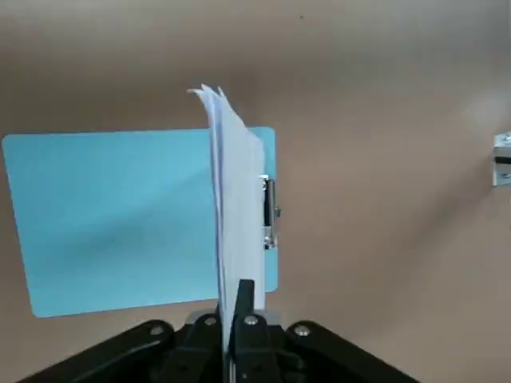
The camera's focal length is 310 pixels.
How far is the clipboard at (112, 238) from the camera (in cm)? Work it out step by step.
True size ~ 22.0 cm
Opposite edges: (105, 132), (117, 308)
Apparent size = sqrt((117 - 105)**2 + (308 - 132)**2) = 176 px
Distance = focal length * true size / apparent size = 310 * 22.0 / 176 = 38.8 cm
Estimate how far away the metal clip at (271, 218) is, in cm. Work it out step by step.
True size ~ 9.2 cm
Opposite edges: (270, 178), (272, 247)
Apparent size = sqrt((272 - 270)**2 + (247 - 178)**2) = 69 px
Distance = focal length * true size / apparent size = 310 * 9.2 / 69 = 41.3 cm
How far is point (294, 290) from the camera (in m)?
0.43
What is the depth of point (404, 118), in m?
0.42
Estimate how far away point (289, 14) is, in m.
0.37
